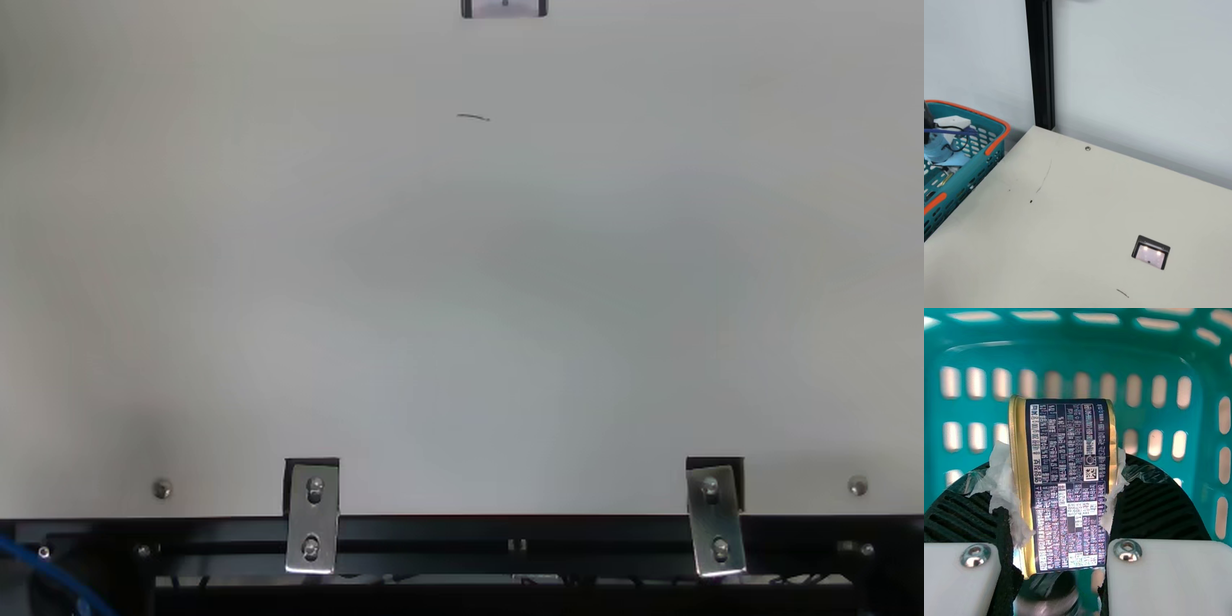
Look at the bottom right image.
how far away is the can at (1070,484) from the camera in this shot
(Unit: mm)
111 mm

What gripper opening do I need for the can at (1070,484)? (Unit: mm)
44 mm

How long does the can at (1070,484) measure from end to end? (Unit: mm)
80 mm

